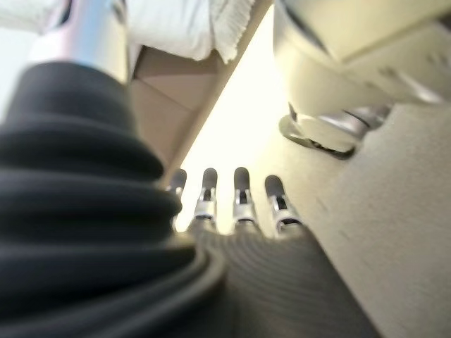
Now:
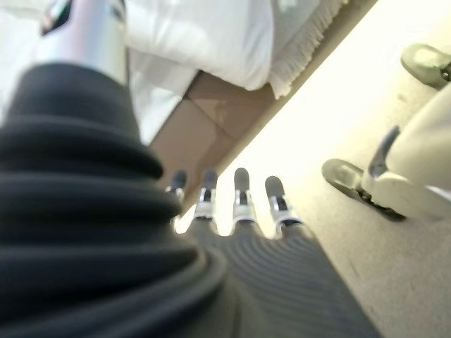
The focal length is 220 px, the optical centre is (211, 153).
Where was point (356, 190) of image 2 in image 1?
[308, 139]
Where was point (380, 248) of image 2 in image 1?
[339, 181]
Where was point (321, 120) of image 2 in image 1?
[271, 80]
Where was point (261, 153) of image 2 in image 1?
[225, 126]
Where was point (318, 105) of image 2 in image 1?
[265, 65]
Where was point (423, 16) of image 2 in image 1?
out of view
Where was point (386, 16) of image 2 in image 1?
out of view
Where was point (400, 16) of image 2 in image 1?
out of view
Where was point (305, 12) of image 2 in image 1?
out of view
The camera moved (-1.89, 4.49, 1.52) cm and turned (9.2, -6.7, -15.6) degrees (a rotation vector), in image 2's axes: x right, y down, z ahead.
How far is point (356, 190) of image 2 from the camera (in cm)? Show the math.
Match in image 1: (308, 139)
Lens distortion: too large to triangulate
Estimated depth ≈ 50.5 cm
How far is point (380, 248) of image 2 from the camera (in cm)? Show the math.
Match in image 1: (339, 181)
Lens distortion: too large to triangulate
Estimated depth ≈ 48.5 cm
